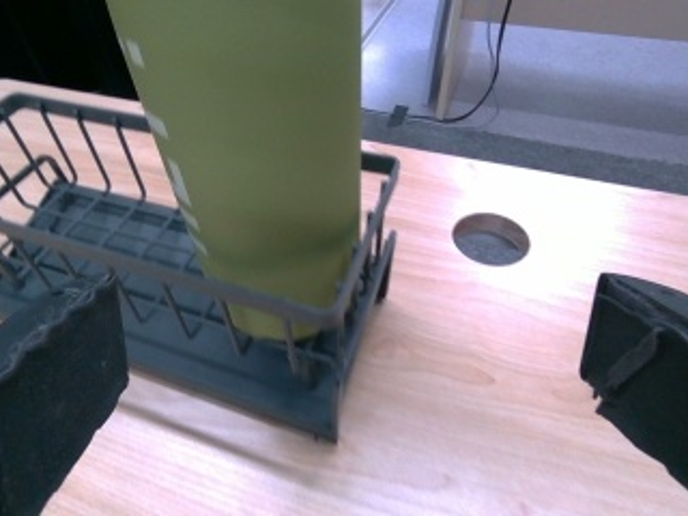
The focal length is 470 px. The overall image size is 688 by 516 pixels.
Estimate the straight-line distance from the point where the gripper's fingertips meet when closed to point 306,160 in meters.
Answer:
0.05

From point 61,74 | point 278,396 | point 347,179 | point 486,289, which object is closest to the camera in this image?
point 347,179

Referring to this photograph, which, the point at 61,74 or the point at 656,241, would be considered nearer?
the point at 656,241

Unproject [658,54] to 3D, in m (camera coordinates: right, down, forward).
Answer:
(1.078, -0.699, 1.669)

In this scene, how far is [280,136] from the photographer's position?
0.432 ft

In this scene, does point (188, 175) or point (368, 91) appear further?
point (368, 91)

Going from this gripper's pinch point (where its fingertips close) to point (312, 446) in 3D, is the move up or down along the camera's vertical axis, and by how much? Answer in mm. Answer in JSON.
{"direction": "down", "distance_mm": 84}

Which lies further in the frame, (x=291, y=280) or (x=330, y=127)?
(x=291, y=280)

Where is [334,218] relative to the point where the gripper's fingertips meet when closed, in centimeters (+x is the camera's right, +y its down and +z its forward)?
(-0.5, -2.0, 5.0)

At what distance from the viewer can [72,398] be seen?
0.07 metres

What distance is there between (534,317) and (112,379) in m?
0.25

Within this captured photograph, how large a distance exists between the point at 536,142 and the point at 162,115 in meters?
1.53

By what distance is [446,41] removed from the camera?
4.709ft

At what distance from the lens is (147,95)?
0.418 feet

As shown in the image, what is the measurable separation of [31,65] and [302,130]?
4.622ft

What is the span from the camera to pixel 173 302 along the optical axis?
0.667 feet

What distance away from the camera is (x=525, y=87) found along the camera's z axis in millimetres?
1601

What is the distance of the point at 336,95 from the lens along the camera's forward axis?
0.439 ft

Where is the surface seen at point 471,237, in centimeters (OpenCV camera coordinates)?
(9.3, -1.5, 34.8)

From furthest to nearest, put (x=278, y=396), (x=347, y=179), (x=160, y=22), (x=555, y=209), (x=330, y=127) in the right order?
(x=555, y=209) → (x=278, y=396) → (x=347, y=179) → (x=330, y=127) → (x=160, y=22)

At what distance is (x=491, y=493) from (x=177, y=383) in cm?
16.2

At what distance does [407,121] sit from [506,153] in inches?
13.41

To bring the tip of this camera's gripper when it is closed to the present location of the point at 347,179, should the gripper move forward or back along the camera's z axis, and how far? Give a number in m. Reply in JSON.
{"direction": "forward", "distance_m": 0.045}

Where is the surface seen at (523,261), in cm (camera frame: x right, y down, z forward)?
(11.4, 0.2, 30.5)

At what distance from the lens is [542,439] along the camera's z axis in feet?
0.75

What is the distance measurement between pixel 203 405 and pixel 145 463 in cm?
3.8

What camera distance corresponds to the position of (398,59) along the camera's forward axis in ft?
5.98
